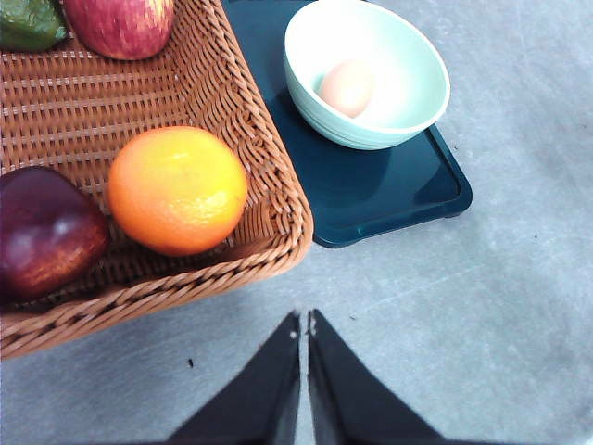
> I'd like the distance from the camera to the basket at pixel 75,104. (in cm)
29.1 cm or so.
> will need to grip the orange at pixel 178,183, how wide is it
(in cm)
My estimate is 7.4 cm.
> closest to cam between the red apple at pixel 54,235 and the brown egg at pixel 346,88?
The nearer one is the red apple.
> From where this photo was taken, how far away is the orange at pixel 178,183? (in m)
Maybe 0.223 m.
